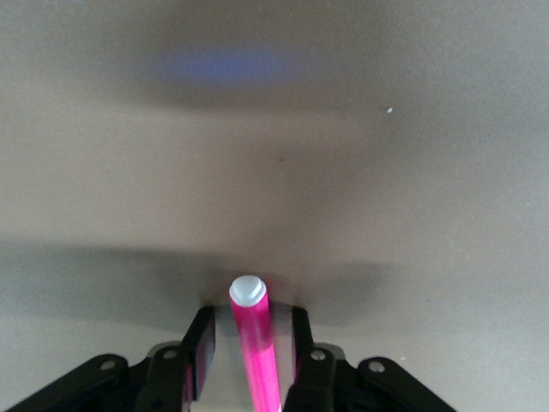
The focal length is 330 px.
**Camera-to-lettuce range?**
No lettuce in view, so I can't say.

